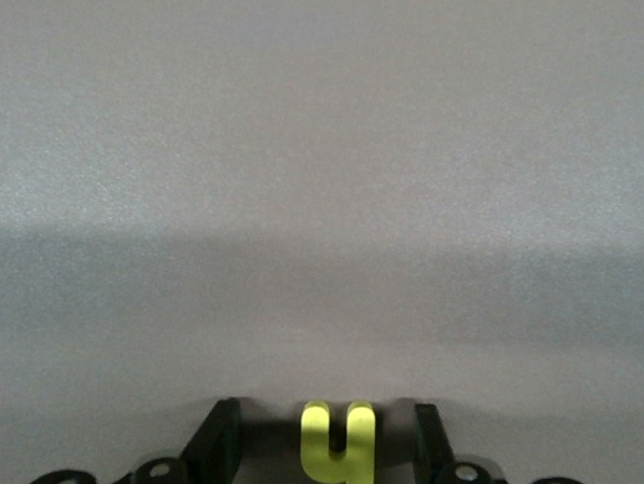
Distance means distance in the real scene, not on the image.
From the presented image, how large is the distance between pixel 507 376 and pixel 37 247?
15.7 centimetres

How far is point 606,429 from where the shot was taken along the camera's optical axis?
0.153 metres

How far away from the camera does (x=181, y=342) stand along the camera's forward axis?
157 millimetres

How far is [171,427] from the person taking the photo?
157 mm

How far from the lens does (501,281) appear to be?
15.5 centimetres

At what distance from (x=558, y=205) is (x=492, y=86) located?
0.146ft

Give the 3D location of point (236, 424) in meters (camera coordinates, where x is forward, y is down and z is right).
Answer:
(0.154, 0.058, -0.027)

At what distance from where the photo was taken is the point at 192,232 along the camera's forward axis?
157 millimetres

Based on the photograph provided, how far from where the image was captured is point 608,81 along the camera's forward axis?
0.154m

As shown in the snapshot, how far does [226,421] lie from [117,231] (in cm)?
6.9

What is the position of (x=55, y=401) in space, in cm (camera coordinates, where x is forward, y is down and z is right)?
(15.8, 5.1, -8.5)

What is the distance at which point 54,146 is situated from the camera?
6.23 inches

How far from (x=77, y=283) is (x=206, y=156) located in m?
0.057

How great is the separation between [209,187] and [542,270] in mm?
112

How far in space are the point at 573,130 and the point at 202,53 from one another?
123 millimetres

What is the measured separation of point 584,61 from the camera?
0.507 ft

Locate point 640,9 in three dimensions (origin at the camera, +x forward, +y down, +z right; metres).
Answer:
(0.154, -0.077, 0.106)

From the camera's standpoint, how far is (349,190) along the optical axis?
15.6 centimetres
